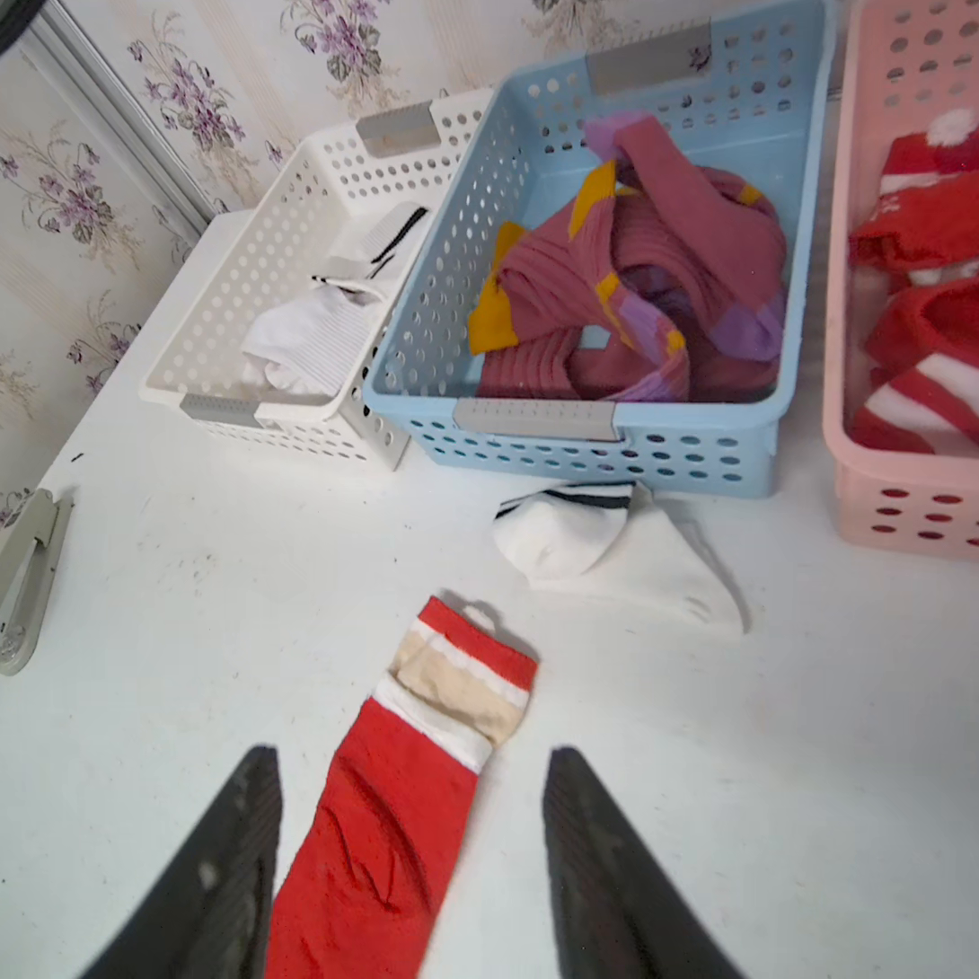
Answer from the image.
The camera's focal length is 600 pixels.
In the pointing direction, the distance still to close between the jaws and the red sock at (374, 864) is 4.2 inches.
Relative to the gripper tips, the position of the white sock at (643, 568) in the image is higher.
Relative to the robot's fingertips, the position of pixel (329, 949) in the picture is lower.
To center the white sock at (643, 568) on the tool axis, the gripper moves 4.5 inches to the right and 3.7 inches down.
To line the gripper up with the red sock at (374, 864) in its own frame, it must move 8.1 inches down.
